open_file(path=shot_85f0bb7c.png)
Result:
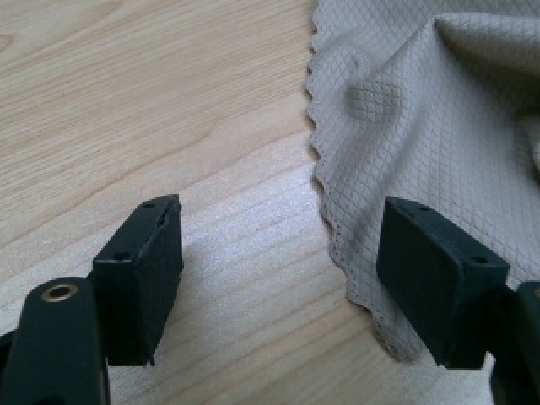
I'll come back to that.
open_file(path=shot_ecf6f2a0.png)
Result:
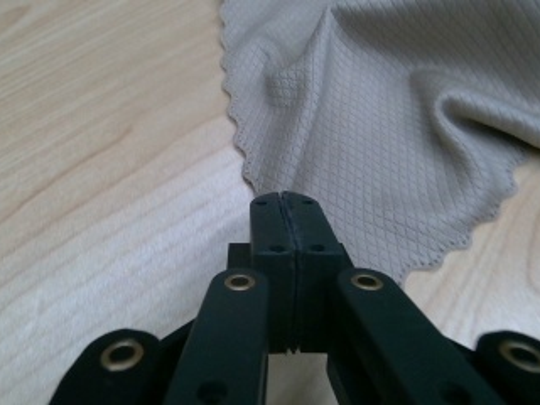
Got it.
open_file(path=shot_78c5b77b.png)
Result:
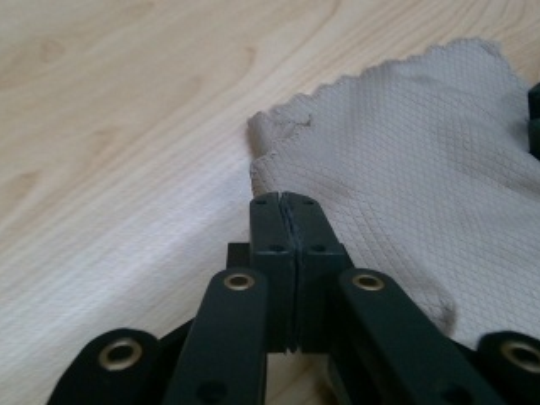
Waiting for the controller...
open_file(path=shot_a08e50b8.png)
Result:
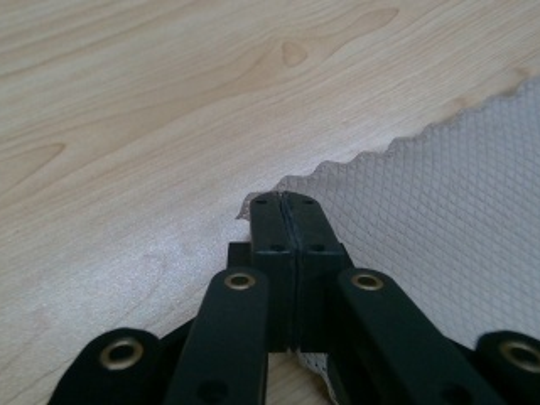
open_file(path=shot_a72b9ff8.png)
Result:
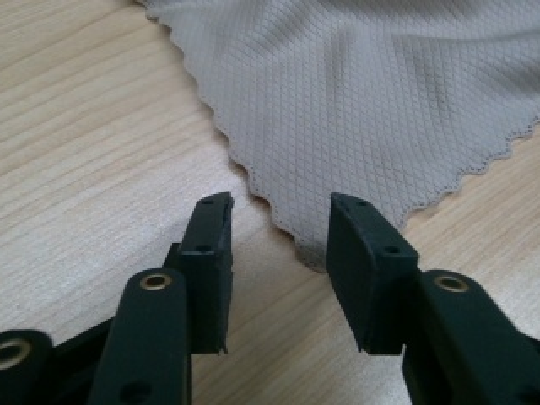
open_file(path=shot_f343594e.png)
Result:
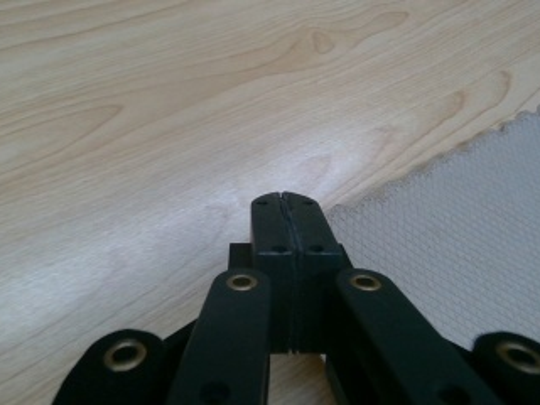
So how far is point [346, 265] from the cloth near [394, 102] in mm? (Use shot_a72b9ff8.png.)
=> ~86 millimeters
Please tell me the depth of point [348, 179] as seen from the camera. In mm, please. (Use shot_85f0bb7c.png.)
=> I'd estimate 106 millimeters.
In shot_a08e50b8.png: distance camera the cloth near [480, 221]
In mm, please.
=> The depth is 127 millimeters.
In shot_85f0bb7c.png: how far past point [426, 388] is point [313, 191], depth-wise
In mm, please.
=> My estimate is 27 millimeters.
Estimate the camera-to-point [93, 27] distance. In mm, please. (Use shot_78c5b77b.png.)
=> 180 millimeters.
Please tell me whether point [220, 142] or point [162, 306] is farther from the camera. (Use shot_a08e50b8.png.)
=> Point [220, 142], by depth.
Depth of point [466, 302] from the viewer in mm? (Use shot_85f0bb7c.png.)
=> 67 millimeters or so.
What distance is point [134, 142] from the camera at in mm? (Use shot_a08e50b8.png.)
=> That's 143 millimeters.
